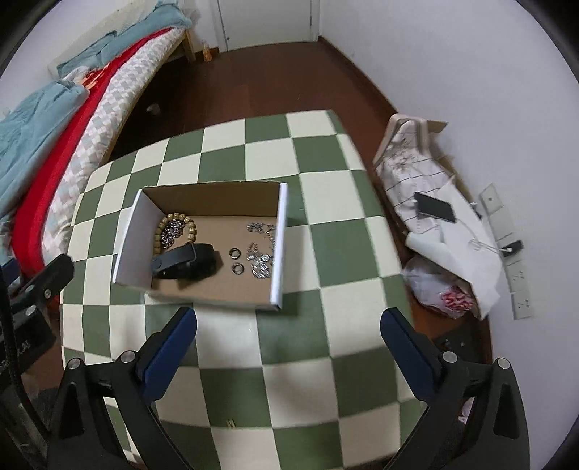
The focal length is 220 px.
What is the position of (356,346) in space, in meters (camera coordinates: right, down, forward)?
(0.077, 0.114, 0.226)

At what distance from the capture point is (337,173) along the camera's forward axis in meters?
0.308

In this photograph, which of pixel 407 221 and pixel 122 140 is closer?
pixel 407 221

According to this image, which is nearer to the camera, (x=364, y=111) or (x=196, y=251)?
(x=196, y=251)

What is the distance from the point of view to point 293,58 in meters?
1.291

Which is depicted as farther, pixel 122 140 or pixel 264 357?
pixel 122 140

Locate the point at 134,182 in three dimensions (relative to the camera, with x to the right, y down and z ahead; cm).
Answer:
(-27.7, -11.5, 32.0)

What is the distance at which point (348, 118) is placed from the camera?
986 mm

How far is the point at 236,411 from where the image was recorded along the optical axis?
0.656 ft

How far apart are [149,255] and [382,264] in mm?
300

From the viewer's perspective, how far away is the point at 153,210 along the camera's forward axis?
0.840 ft

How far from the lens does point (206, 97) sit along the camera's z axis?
110.6 centimetres

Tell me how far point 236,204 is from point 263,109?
1021mm

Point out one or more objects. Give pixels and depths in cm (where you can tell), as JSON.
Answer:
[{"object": "silver chain", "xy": [172, 231]}, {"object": "cardboard box", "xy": [129, 235], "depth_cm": 21.2}, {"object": "wooden bead bracelet", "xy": [190, 226]}, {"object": "phone", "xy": [434, 212], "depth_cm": 54.8}, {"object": "green-and-white checked table", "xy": [326, 239], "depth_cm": 27.2}, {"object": "black band", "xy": [188, 264]}]

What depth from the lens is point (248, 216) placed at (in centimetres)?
28.3

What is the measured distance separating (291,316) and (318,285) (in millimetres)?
48

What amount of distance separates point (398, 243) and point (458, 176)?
353 millimetres

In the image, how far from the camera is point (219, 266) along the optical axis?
26.1 centimetres
